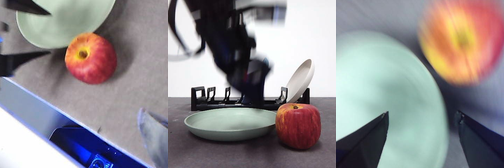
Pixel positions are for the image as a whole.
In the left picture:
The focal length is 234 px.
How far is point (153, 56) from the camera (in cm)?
33.5
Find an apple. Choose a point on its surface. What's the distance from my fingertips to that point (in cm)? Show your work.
Where the fingertips would meet: at (59, 114), depth: about 13.4 cm
Apple: at (91, 57), depth: about 31.0 cm
Ahead = object depth - fingertip depth = 31.0 - 13.4 = 17.6 cm
Right of the fingertips: about 4.2 cm
Down from the fingertips: about -4.2 cm
Distance = sqrt(ahead^2 + right^2 + down^2) = sqrt(17.6^2 + 4.2^2 + (-4.2)^2) = 18.6 cm
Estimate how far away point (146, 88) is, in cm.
32.7
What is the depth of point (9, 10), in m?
0.504
